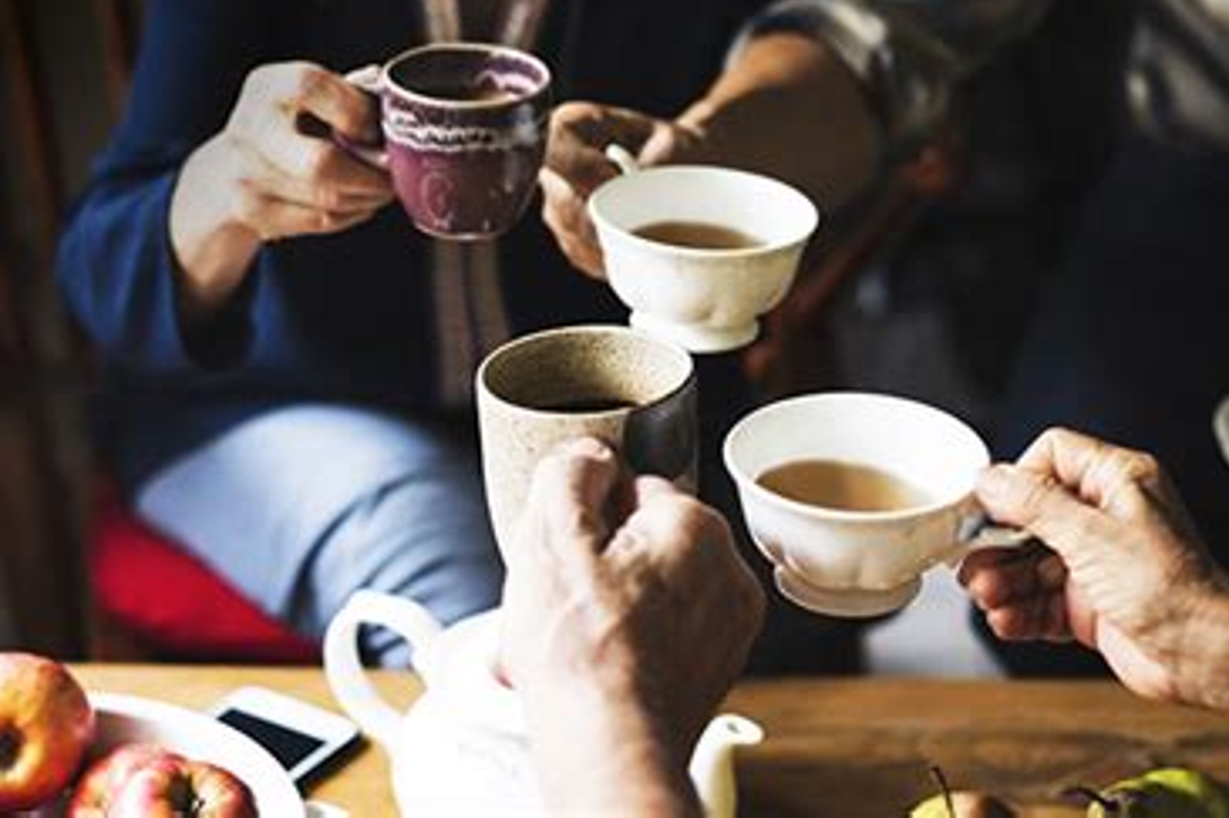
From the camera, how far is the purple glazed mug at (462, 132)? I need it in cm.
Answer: Maybe 125.4 cm.
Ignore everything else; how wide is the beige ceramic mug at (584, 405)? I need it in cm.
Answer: Looks like 8.2 cm.
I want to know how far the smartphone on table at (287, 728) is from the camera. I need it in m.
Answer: 1.280 m, roughly.
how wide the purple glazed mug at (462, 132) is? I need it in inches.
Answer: 3.2 in, roughly.
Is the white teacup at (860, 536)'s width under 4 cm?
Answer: no
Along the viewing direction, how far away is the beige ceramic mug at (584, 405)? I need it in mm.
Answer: Around 1187 mm.
